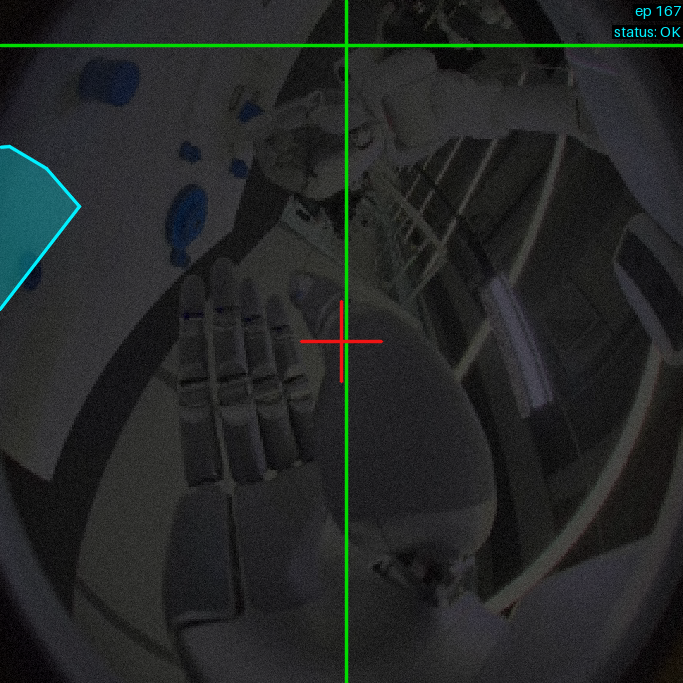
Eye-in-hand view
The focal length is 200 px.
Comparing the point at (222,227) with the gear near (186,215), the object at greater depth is the point at (222,227).
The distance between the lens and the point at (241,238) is 42.6 cm.
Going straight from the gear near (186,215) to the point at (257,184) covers 23.3 cm.
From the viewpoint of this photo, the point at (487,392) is 224.7 cm away.
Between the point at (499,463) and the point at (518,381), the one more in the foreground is the point at (518,381).
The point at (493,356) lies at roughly 217.3 cm from the camera.
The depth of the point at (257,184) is 34.0 cm.
